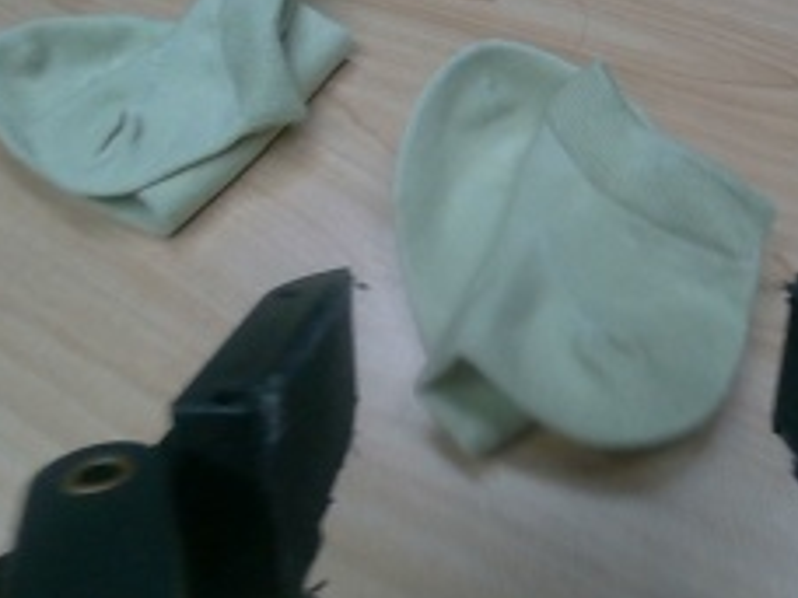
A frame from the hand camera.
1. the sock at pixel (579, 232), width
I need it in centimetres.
about 8.4 centimetres
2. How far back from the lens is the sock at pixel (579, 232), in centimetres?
about 17.2 centimetres
